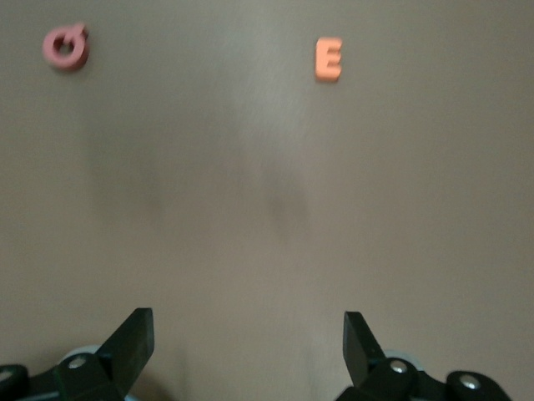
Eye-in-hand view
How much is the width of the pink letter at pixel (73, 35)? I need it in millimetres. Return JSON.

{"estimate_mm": 35}

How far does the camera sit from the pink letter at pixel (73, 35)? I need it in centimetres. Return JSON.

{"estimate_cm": 25.9}

